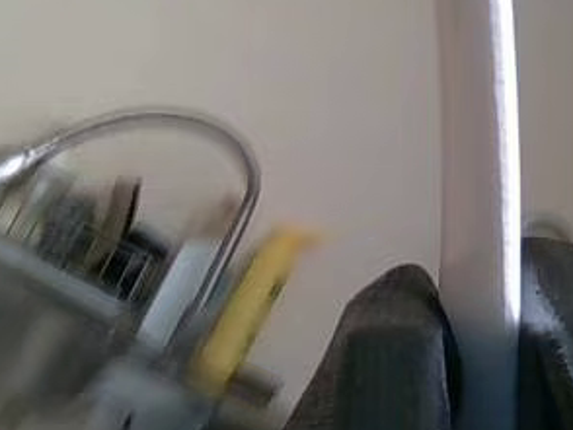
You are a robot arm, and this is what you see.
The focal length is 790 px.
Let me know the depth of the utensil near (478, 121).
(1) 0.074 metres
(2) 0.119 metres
(1) 0.074 metres
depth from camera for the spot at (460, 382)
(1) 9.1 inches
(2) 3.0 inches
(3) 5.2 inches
(2) 3.0 inches
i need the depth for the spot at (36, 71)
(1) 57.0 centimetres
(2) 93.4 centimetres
(2) 93.4 centimetres
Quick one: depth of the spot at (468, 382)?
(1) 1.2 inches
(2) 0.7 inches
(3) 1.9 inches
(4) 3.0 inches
(4) 3.0 inches
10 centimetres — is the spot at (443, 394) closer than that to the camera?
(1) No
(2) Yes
(2) Yes
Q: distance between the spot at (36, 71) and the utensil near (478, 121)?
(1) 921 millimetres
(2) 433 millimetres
(1) 921 millimetres
